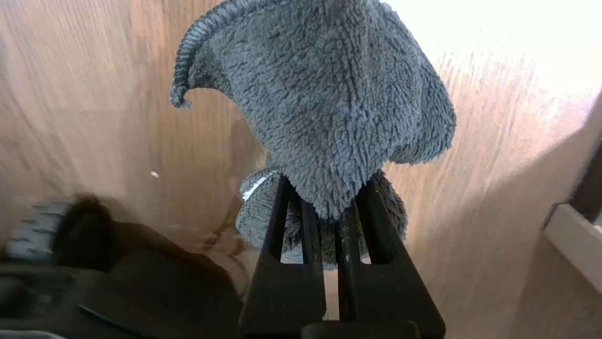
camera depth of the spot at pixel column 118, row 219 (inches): 20.7
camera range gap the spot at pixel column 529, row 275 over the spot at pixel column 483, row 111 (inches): 5.7
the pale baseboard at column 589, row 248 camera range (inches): 17.9
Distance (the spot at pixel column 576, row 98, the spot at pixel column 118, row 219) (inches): 26.4
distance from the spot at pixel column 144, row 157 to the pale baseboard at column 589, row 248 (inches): 24.2
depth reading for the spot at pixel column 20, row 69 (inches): 16.4
